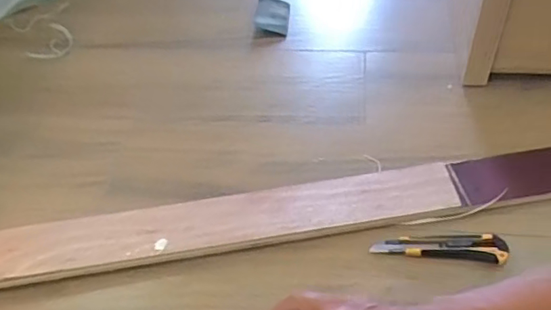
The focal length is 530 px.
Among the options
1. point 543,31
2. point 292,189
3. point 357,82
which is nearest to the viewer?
point 292,189

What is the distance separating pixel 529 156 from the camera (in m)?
0.81

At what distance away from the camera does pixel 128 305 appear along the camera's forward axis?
68.2 centimetres

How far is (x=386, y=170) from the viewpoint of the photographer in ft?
2.59

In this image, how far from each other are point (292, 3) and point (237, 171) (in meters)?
0.50

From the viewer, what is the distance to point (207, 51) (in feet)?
3.54

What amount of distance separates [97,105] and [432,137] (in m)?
0.59

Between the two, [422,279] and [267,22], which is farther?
[267,22]

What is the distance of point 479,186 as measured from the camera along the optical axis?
757 mm

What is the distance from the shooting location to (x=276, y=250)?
2.325 ft

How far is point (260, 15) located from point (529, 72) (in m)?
0.52

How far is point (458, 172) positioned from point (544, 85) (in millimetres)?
277

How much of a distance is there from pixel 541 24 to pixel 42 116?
2.833 feet

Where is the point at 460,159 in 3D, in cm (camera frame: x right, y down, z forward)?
(28.2, 0.7, 81.0)

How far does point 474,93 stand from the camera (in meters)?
0.94

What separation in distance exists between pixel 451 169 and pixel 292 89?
1.069 ft

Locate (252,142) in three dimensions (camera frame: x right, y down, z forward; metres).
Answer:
(-0.039, -0.021, 0.876)

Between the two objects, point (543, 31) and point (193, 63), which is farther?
point (193, 63)

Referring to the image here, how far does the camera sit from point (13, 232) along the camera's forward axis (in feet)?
2.41

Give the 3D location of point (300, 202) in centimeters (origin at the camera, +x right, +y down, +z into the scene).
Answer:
(3.5, 6.6, 73.4)

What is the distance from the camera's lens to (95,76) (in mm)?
1035

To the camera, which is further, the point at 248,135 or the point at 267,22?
the point at 267,22

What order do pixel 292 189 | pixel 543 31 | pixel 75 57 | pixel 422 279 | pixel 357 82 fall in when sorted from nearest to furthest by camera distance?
pixel 422 279 → pixel 292 189 → pixel 543 31 → pixel 357 82 → pixel 75 57
